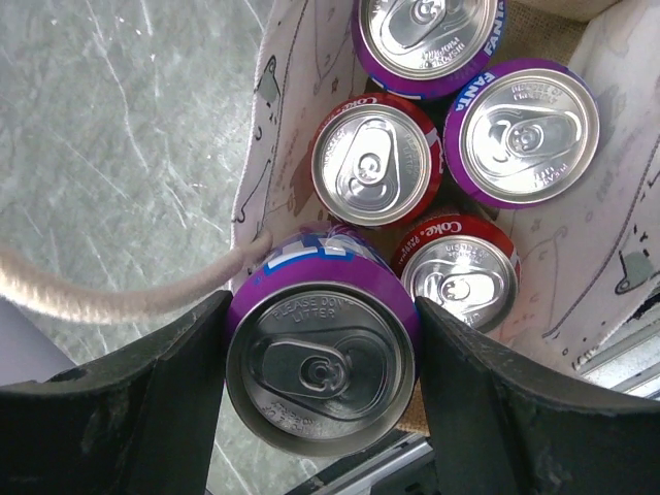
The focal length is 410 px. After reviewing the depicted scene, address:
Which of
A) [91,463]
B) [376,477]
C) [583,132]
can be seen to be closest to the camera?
[91,463]

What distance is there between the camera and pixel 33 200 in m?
0.368

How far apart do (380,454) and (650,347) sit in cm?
23.7

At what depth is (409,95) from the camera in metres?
0.173

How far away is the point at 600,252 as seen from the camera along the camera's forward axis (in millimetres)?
163

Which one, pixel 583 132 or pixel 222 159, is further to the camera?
pixel 222 159

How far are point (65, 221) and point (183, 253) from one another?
4.73 inches

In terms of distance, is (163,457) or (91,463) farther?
(163,457)

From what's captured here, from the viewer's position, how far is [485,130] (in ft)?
0.548

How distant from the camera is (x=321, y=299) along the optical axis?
0.113 metres

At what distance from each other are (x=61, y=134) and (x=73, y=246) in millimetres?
102

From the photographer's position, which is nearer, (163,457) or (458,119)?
(163,457)

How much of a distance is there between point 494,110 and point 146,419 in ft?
0.532

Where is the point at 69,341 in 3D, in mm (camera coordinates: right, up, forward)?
(-267, -94, 411)

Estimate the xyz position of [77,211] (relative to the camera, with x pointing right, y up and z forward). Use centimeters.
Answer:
(-22.7, 3.5, 36.2)

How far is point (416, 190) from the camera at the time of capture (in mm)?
180

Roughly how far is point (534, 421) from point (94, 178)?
1.247 feet

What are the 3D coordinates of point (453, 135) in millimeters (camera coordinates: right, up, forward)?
(54, 50, 174)

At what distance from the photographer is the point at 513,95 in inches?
6.36

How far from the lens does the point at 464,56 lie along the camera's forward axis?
0.161 metres

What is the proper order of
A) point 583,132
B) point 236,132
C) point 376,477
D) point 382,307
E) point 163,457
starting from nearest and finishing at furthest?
point 163,457 → point 382,307 → point 583,132 → point 236,132 → point 376,477

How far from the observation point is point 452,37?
0.159 m

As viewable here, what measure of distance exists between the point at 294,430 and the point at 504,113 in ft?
0.471
